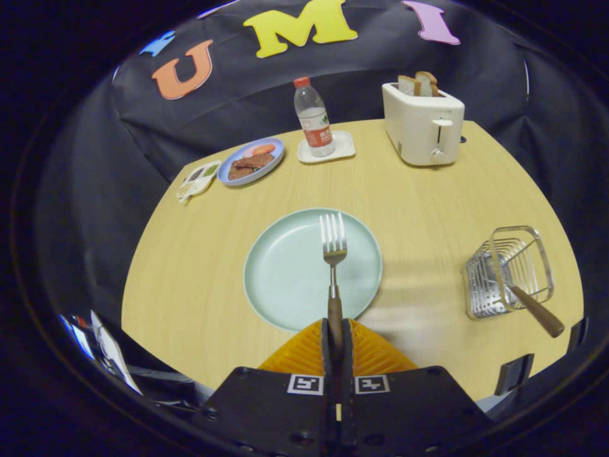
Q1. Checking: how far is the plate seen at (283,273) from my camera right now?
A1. 11.7 inches

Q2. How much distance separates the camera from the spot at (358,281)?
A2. 9.9 inches

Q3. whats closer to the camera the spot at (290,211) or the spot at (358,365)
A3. the spot at (358,365)

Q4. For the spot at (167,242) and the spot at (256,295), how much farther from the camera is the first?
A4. 7.3 inches

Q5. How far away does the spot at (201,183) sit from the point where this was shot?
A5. 22.2 inches

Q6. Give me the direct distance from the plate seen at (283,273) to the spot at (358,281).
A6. 4.4 inches

